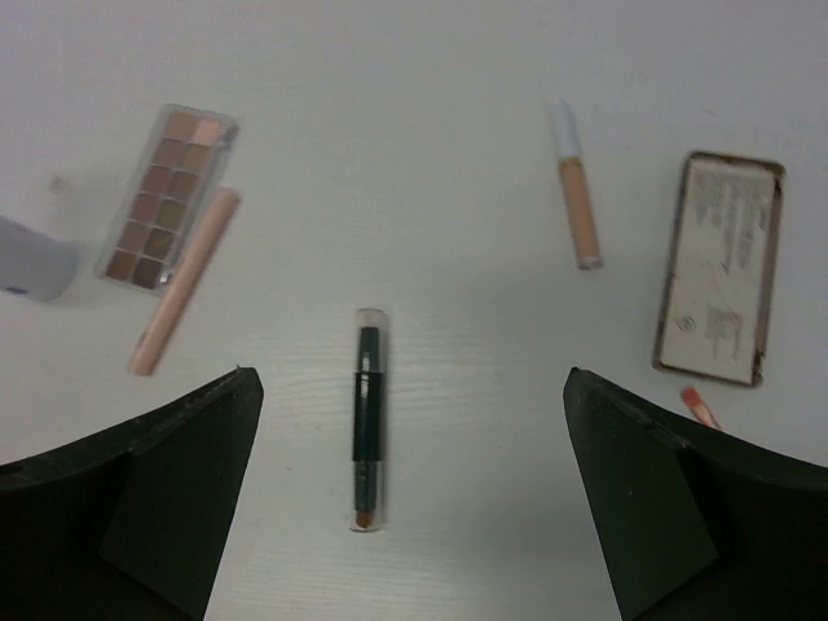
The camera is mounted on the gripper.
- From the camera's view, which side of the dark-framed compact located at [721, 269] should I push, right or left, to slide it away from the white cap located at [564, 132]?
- left
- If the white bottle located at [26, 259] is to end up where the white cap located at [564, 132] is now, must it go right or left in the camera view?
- right
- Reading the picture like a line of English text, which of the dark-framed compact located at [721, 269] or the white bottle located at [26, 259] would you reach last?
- the dark-framed compact
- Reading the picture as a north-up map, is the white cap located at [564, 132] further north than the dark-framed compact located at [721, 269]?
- yes
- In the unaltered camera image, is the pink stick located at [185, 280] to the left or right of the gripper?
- left
